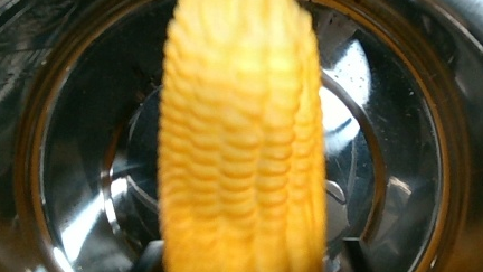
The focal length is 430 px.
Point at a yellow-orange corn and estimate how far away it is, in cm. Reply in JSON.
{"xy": [243, 165], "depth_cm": 11.5}
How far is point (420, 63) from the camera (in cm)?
16.4
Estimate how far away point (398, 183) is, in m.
0.199
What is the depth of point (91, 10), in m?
0.155
